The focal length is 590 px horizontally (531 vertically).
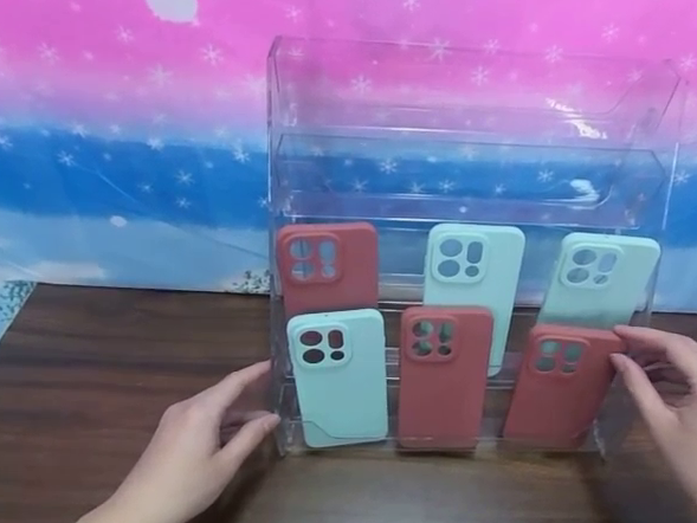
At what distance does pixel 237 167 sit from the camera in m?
0.565

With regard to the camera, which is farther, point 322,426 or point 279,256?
point 322,426

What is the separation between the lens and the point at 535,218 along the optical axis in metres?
0.596

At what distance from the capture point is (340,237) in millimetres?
450

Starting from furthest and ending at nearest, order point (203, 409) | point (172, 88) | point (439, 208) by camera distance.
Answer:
point (439, 208) → point (172, 88) → point (203, 409)

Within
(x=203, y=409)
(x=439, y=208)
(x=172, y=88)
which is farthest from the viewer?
(x=439, y=208)

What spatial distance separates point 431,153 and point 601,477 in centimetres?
37.0

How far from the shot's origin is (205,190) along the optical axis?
0.590m

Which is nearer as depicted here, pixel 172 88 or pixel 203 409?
pixel 203 409

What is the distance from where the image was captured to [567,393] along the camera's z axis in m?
0.470

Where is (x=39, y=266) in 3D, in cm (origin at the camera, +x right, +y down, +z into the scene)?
(-33.4, 0.7, 68.6)

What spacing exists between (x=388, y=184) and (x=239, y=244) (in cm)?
17.7

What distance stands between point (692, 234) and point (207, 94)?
1.645ft

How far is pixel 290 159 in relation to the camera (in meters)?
0.543

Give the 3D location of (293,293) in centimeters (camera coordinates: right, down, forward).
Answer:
(-4.2, 2.8, 47.0)

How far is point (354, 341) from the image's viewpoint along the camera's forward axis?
1.545 ft

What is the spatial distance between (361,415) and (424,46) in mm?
344

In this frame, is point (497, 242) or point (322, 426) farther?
point (322, 426)

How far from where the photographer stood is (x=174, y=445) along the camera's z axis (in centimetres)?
41.9

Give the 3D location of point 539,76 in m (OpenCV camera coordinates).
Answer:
(0.159, -0.172, 0.490)

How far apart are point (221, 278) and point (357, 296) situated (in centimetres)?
25.2

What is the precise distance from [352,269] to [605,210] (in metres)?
0.291

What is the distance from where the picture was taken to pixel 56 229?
645mm
